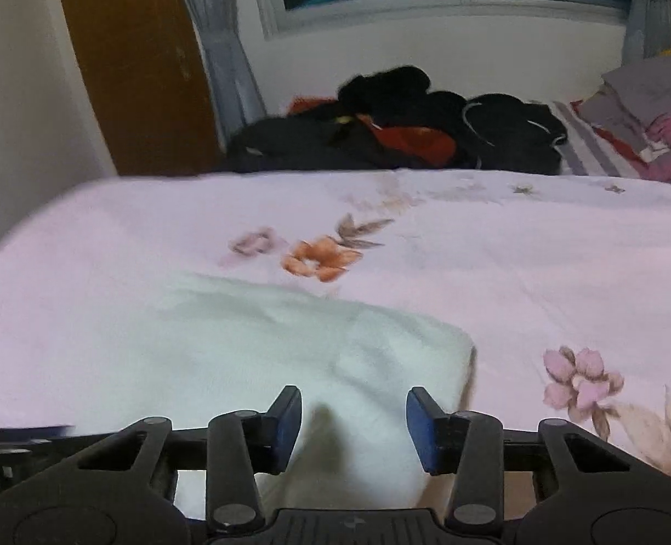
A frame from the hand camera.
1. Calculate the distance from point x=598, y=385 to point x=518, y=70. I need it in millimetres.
1728 mm
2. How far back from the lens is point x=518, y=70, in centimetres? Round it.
148 cm
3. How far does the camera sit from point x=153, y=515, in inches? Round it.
2 in
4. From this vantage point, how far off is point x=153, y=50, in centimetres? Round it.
169 cm
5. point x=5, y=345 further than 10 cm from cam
yes
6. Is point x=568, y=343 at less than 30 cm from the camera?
yes
